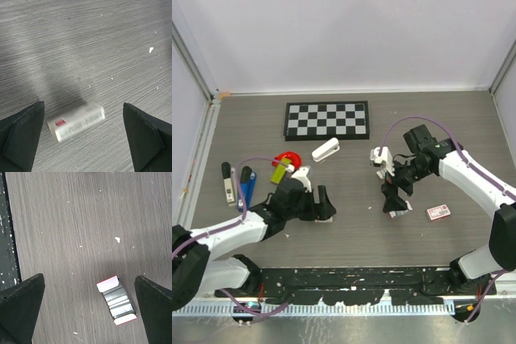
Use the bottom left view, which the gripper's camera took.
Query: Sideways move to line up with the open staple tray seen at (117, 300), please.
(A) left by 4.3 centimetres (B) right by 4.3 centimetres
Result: (B)
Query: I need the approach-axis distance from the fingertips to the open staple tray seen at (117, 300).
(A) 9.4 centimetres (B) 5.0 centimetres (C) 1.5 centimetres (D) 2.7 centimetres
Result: (D)
